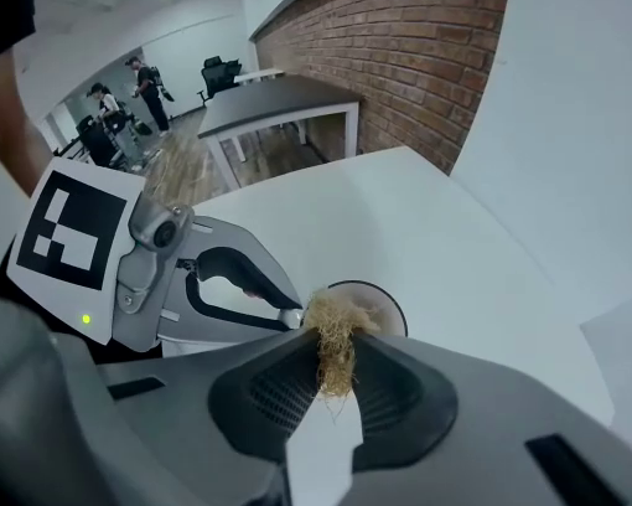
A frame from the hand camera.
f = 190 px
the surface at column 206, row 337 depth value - 11.1 centimetres
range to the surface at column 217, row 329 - 11.8 centimetres
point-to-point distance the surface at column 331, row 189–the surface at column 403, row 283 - 22.0 centimetres
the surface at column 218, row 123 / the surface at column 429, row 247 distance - 94.8 centimetres
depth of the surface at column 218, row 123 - 69.1 centimetres
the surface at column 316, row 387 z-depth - 10.6 centimetres
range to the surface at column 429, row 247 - 26.1 centimetres
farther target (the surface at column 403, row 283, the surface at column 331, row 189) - The surface at column 331, row 189
